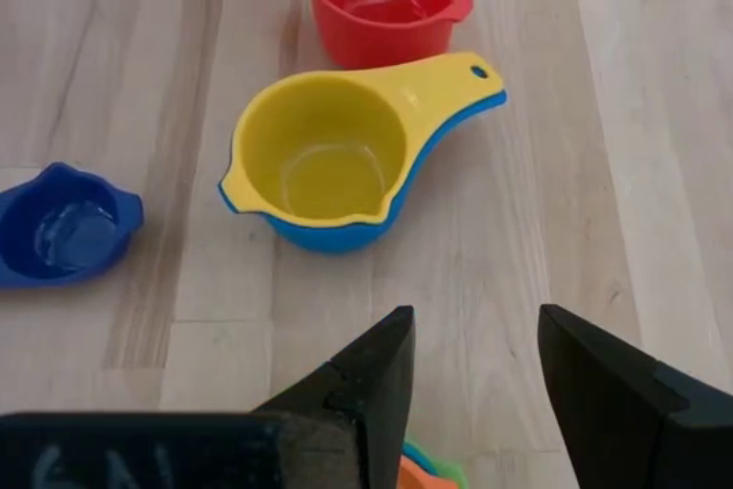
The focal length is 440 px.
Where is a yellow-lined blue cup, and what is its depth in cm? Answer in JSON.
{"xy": [341, 129], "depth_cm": 22.4}
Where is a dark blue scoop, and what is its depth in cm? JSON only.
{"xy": [69, 219], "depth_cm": 20.5}
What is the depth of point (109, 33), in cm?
25.0
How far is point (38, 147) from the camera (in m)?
0.22
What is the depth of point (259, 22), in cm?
26.4
